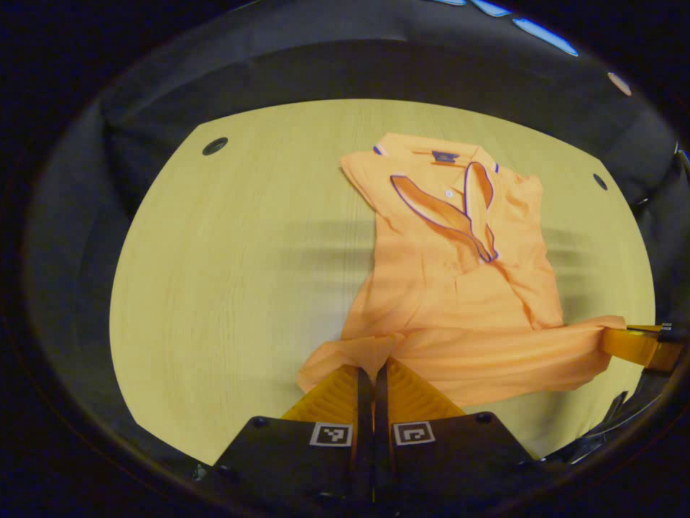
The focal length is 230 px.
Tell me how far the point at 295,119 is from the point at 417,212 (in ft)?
1.252

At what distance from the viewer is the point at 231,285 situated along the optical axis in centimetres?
25.3

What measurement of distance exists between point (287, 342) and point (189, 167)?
0.464 m

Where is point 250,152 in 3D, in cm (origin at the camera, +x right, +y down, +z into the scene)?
(-18.5, -22.8, 36.9)

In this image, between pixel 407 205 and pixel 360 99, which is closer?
pixel 407 205

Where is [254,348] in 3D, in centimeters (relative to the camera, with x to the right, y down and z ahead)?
(-10.0, 10.7, 21.6)

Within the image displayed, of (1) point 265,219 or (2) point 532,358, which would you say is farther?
(1) point 265,219

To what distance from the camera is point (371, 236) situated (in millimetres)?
265

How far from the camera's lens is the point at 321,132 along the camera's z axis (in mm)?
381

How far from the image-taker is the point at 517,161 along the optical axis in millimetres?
317

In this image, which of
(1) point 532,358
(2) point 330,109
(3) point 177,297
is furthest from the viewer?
(2) point 330,109

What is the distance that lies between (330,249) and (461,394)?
0.228 meters

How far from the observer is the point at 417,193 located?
266 mm

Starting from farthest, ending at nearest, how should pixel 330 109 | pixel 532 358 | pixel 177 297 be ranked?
pixel 330 109, pixel 177 297, pixel 532 358

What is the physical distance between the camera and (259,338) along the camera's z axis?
0.726 feet

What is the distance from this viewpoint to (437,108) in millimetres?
403

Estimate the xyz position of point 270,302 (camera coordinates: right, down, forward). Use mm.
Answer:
(-83, 53, 240)

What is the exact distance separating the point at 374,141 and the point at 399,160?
9.3 cm

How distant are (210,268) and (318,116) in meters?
0.403

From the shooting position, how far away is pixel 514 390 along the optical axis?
156 millimetres

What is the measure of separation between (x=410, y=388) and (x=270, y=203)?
0.296 metres

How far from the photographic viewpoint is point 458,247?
0.238 metres

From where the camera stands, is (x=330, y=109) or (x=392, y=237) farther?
(x=330, y=109)
